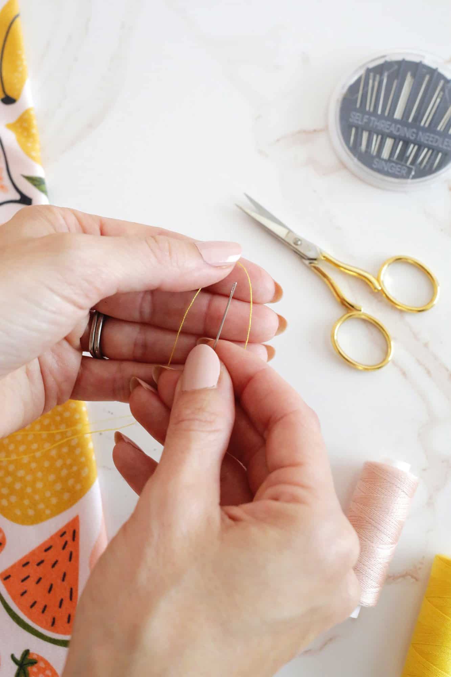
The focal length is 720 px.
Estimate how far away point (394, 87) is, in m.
0.331
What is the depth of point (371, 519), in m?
0.299
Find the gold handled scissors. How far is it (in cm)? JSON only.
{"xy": [371, 281], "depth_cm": 31.9}
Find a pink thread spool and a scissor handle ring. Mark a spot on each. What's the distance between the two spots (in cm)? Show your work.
Pink thread spool: pixel (378, 522), depth ≈ 29.9 cm
Scissor handle ring: pixel (346, 356), depth ≈ 31.8 cm
Offset across the image ≈ 6.9 cm
Depth offset = 31.8 - 29.9 = 1.9 cm
Distance = √(offset across the image² + depth offset²) = √(6.9² + 1.9²) = 7.2 cm
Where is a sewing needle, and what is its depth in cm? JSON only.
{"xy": [224, 314], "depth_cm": 27.8}
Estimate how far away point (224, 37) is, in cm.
34.5
